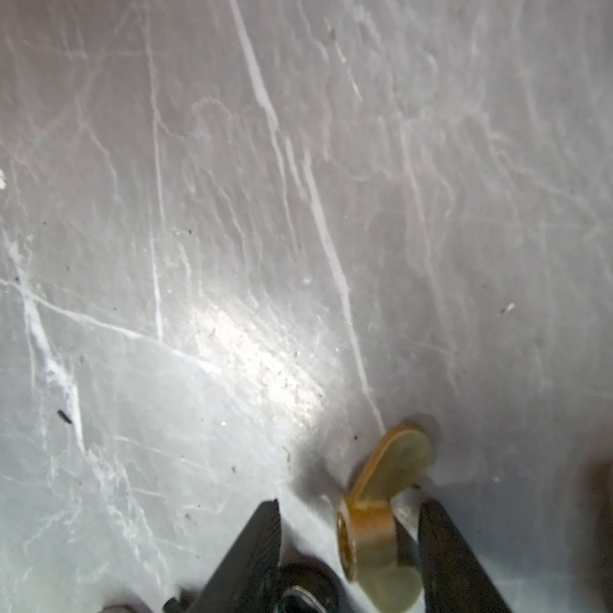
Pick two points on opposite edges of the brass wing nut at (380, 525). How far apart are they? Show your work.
Physical size: about 4.2 cm
Edge pixels: (374, 606), (389, 431)
Apparent size = sqrt((389 - 374)^2 + (606 - 431)^2) = 176 px
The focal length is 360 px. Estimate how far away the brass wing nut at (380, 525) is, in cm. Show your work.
Depth = focal length * physical size / apparent size = 360 * 4.2 / 176 = 8.6 cm
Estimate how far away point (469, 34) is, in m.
0.076
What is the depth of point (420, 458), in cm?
9.1
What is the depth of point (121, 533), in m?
0.126
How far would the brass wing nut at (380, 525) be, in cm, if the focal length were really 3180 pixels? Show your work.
Depth = focal length * physical size / apparent size = 3180 * 4.2 / 176 = 75.9 cm
